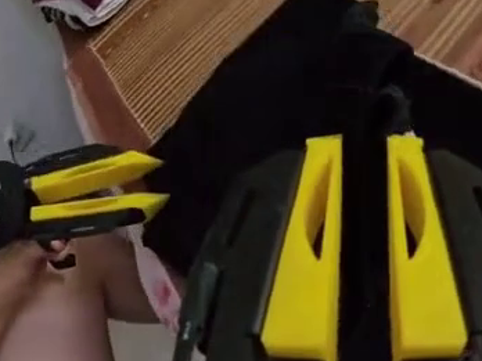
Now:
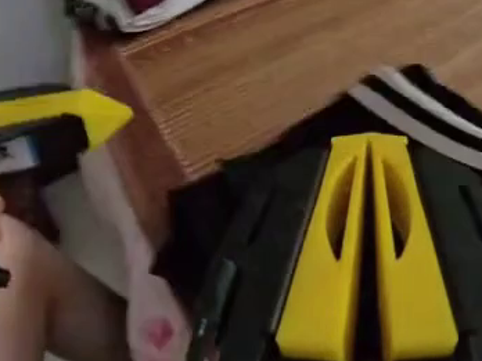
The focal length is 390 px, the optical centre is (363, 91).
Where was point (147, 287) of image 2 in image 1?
[146, 255]
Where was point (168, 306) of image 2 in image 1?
[164, 273]
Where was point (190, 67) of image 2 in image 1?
[148, 44]
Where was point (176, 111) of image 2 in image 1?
[142, 93]
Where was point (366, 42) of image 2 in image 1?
out of view
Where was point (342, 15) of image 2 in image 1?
out of view
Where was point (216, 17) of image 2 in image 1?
out of view
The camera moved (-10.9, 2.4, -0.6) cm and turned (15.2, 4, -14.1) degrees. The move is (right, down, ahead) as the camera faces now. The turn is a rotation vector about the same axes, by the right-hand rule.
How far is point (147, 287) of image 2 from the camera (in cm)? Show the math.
Same point in image 1: (146, 255)
Lens distortion: too large to triangulate
Estimated depth ≈ 30.1 cm
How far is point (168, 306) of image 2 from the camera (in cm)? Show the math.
Same point in image 1: (164, 273)
Lens distortion: too large to triangulate
Estimated depth ≈ 28.1 cm
